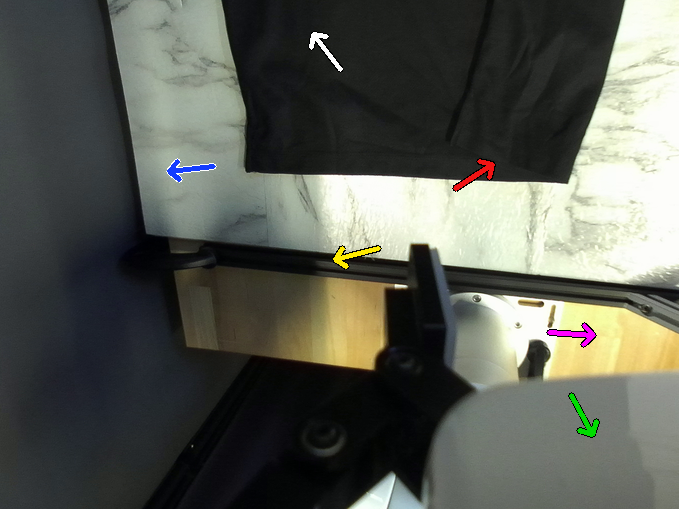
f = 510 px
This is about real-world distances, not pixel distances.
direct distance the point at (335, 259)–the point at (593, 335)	305 mm
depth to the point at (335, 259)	590 mm
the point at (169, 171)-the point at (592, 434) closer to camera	The point at (592, 434)
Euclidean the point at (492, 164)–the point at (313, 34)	216 mm
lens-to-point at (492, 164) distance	504 mm
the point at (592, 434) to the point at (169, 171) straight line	593 mm
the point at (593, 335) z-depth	557 mm
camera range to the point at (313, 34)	499 mm
